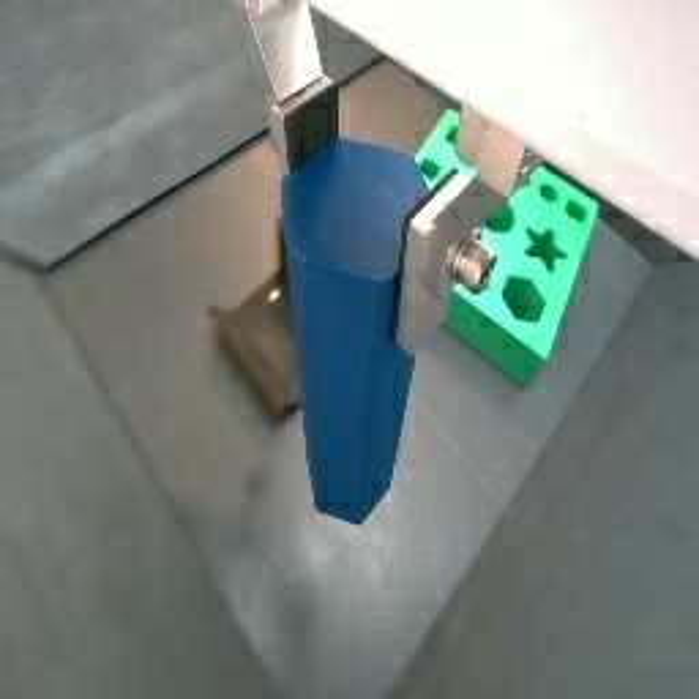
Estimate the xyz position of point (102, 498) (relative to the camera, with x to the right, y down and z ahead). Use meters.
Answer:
(-0.203, 0.095, 0.359)

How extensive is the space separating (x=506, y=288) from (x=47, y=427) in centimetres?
49.1

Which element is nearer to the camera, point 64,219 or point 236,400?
point 236,400

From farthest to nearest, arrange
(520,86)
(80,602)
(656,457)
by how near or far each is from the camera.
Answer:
(656,457) → (80,602) → (520,86)

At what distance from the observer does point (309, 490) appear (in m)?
0.427

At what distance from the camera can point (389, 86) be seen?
0.712m

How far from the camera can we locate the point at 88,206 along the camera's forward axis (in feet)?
1.686

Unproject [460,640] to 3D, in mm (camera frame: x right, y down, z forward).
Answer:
(100, 185, 358)

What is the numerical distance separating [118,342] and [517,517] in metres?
0.444

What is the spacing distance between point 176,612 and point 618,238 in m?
0.669

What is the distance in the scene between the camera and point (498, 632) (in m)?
0.346

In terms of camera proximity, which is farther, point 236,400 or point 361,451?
point 236,400

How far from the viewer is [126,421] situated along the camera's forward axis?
0.436 m

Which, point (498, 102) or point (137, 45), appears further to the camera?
point (137, 45)

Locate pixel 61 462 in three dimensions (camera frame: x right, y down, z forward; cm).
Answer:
(-23.5, 7.2, 35.5)

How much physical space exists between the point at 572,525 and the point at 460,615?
0.118m

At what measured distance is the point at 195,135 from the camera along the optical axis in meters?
0.575

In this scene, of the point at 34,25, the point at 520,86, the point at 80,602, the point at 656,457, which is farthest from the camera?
the point at 34,25

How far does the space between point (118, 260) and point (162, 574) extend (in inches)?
11.93

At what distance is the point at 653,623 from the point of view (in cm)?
29.5

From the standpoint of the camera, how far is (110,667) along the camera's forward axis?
28.2 cm

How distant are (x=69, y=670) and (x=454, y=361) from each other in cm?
41.3

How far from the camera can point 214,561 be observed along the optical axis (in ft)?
1.283
